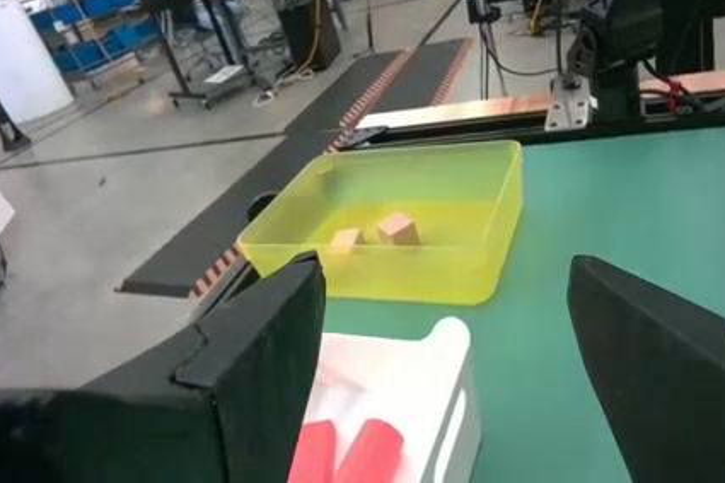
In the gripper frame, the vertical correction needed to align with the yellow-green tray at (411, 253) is 6 in down.
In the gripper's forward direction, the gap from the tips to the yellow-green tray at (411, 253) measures 13 in.
